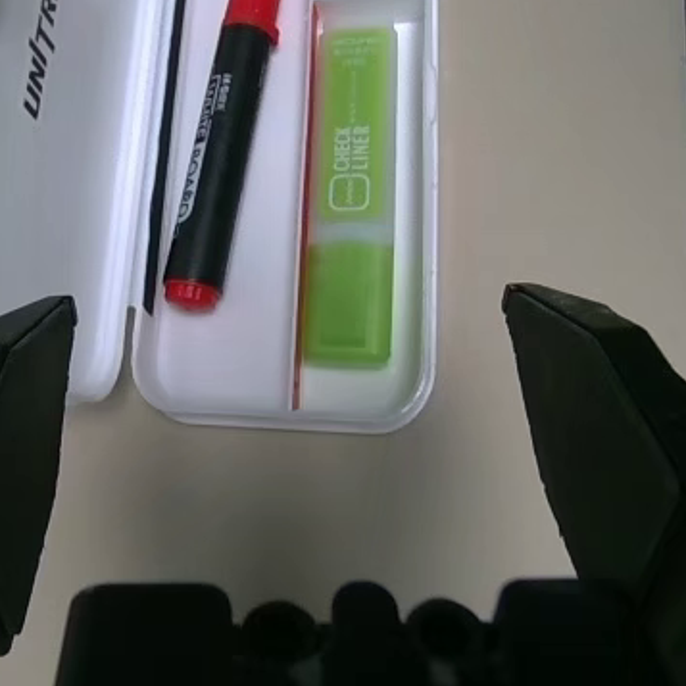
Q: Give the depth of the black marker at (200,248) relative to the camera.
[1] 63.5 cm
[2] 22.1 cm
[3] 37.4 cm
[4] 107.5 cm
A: 2
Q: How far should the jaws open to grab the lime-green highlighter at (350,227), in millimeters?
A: 24 mm.
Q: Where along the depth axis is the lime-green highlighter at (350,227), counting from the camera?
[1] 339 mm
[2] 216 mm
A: 2
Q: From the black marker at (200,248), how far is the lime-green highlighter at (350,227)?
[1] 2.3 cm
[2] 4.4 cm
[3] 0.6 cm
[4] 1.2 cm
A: 2
